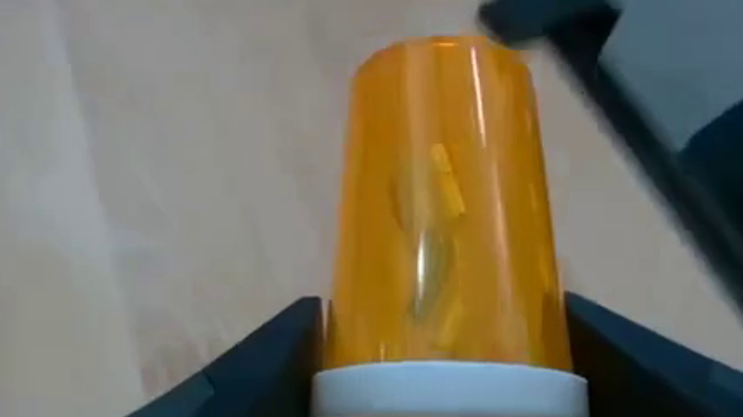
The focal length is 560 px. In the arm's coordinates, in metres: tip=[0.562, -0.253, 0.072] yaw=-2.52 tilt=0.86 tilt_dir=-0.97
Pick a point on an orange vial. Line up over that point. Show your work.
Orange vial: at (447, 210)
Spot straight below the gripper: (432, 312)
Error right in the image ≈ 0.000 m
Error up in the image ≈ 0.006 m
Image right, in the arm's axes = (cos(yaw), sin(yaw)) = (cos(-2.52), sin(-2.52)) = (-0.813, -0.582)
Image up, in the arm's axes = (-sin(yaw), cos(yaw)) = (0.582, -0.813)
Move = error right × image right + error up × image up = 0.000 × (-0.813, -0.582) + 0.006 × (0.582, -0.813) = (0.003, -0.005) m
Target = tip + move = (0.562, -0.253) + (0.003, -0.005) = (0.565, -0.258) m
Distance to move = √(0.003² + (-0.005)²) = 0.006 m
Lined up before the move (within 0.02 m)? 0.006 < 0.02, so yes
